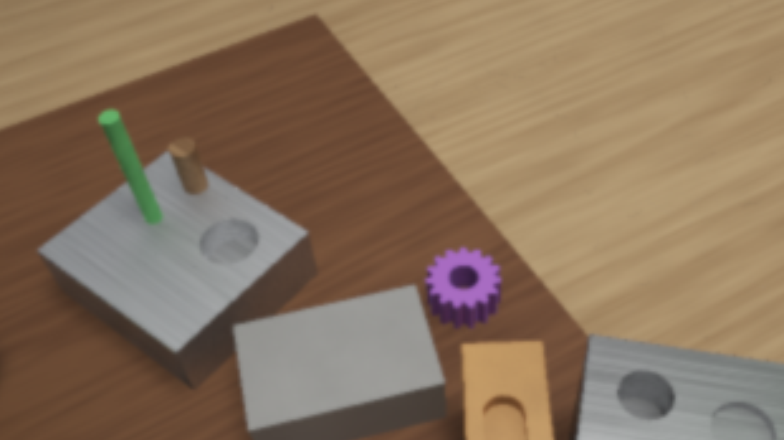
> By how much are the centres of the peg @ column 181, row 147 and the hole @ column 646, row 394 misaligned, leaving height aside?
24.3 centimetres
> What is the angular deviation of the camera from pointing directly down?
41 deg
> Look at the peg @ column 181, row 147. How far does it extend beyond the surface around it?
2.6 centimetres
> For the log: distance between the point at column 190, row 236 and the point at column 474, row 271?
13.5 centimetres
